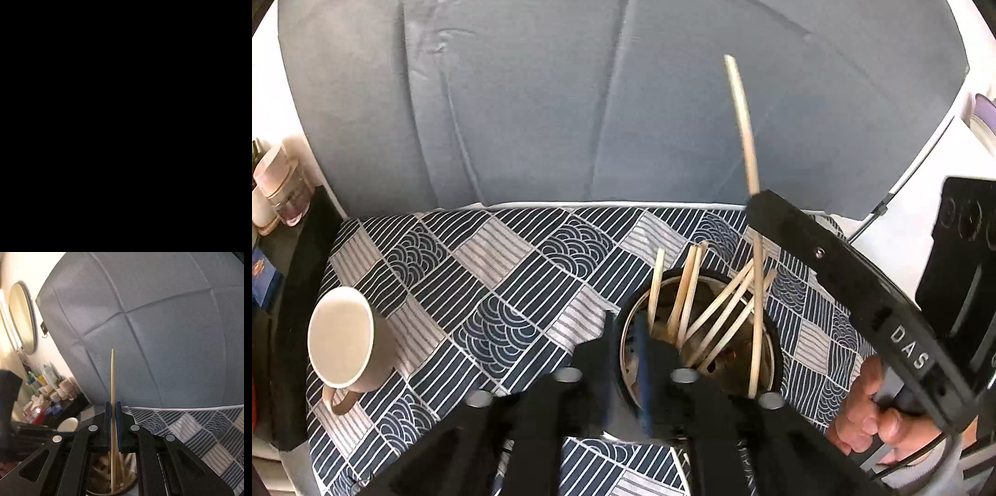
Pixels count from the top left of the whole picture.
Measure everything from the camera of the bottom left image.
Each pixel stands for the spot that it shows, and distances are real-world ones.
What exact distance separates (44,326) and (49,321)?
63 millimetres

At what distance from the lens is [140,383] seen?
0.345 metres

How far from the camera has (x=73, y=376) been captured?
20.97 inches

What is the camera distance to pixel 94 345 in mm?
348

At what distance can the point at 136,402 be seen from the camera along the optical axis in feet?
1.336

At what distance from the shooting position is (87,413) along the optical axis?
51.4 cm

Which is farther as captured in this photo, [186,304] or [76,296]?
[76,296]

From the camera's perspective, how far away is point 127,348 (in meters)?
0.298

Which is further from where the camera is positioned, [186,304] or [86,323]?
[86,323]

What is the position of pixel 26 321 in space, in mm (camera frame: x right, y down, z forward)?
(-559, -326, 457)

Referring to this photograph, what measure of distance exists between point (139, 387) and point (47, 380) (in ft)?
2.019

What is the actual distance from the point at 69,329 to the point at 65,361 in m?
0.181

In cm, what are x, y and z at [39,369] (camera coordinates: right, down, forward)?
(-63.6, -3.5, 72.8)

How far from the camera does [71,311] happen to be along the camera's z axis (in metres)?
0.310

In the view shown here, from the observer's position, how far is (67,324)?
13.88 inches

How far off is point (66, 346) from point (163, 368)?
1.242ft

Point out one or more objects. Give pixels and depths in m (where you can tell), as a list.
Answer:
- cup [67,424]: 0.388 m
- holder [99,473]

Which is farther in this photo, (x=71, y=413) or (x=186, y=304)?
(x=71, y=413)
